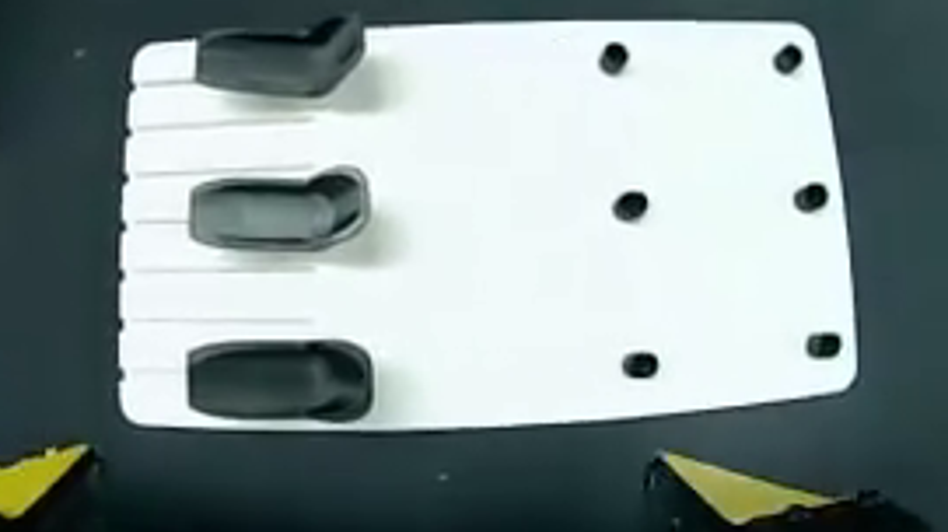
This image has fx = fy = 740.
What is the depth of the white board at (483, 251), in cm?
29.4
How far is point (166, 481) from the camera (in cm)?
27.7
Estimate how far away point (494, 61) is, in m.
0.292
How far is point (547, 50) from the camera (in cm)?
29.1
